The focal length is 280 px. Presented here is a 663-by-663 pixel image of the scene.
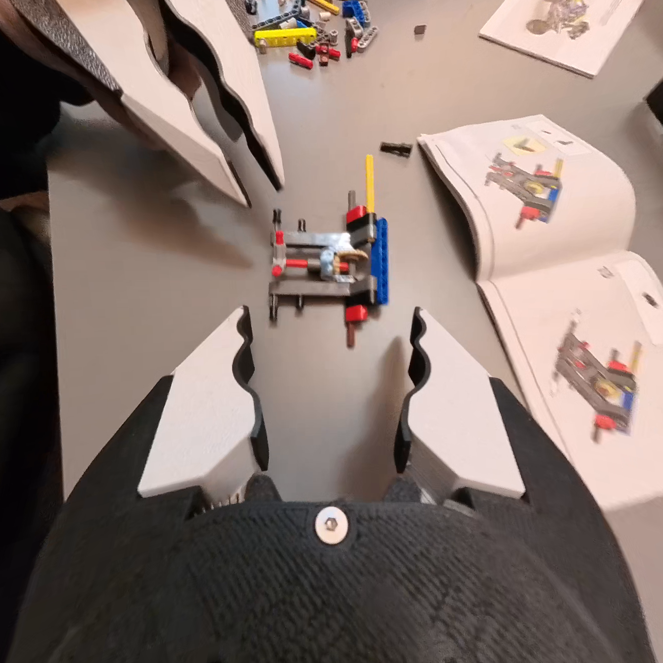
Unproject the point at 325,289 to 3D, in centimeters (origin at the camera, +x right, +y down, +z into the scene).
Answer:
(-0.4, -2.6, 17.1)

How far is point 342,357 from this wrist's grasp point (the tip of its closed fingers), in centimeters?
3.6

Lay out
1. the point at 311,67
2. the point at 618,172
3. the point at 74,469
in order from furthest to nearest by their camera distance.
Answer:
the point at 311,67
the point at 618,172
the point at 74,469

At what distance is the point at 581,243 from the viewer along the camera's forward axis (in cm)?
17.8

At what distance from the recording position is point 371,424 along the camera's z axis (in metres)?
0.159

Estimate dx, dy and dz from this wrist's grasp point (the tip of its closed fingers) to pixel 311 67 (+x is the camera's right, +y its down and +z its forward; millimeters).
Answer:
(-17, -217, 91)

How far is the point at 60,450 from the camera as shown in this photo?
0.558 feet

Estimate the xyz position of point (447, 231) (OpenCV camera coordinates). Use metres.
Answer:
(0.081, -0.070, 0.194)

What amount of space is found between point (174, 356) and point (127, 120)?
13.0cm

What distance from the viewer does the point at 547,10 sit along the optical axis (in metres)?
0.254

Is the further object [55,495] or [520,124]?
[520,124]

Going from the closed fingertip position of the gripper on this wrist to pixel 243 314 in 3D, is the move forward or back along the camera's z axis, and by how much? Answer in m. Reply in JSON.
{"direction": "back", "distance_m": 0.032}

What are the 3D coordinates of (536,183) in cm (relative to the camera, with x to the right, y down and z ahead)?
(13.1, -9.4, 17.8)

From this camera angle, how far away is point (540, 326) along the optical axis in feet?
0.559

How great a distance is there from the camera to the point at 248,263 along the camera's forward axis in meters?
0.191

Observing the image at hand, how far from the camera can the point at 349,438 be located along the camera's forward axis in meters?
0.157

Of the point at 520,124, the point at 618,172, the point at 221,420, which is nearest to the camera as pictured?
the point at 221,420

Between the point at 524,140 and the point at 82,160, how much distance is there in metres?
0.338

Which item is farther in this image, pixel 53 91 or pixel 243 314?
pixel 53 91

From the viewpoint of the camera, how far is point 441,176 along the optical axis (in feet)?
0.647

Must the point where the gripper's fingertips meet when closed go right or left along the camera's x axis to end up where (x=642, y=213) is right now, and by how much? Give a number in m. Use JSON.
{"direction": "right", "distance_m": 0.217}

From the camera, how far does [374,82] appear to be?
0.781 feet

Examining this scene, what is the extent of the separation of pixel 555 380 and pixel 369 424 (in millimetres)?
111

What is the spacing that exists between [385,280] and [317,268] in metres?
0.043

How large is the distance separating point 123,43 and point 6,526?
0.240 m

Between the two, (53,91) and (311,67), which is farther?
(311,67)

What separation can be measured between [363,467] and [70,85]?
312 millimetres
